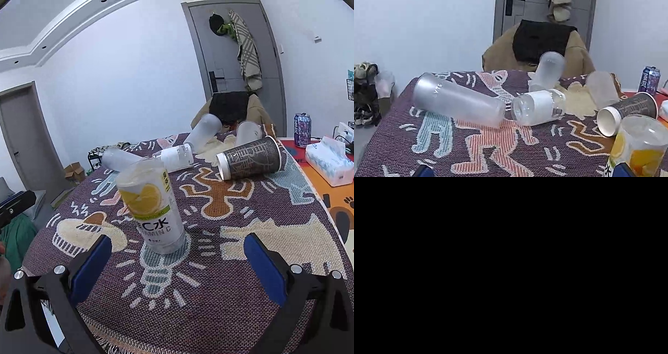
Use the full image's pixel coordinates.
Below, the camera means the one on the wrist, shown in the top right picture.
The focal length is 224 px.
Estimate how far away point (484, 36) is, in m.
1.804
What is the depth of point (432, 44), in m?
1.729
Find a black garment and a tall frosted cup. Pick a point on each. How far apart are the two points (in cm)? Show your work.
Black garment: pixel (541, 45), depth: about 113.9 cm
Tall frosted cup: pixel (457, 101), depth: about 43.6 cm
Offset across the image: about 37.6 cm
Depth offset = 113.9 - 43.6 = 70.3 cm
Straight-line distance = sqrt(offset across the image^2 + depth offset^2) = sqrt(37.6^2 + 70.3^2) = 79.7 cm
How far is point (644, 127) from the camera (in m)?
0.223
